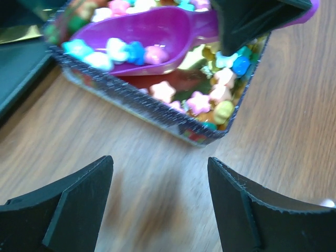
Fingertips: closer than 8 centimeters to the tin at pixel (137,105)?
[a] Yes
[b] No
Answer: [a] Yes
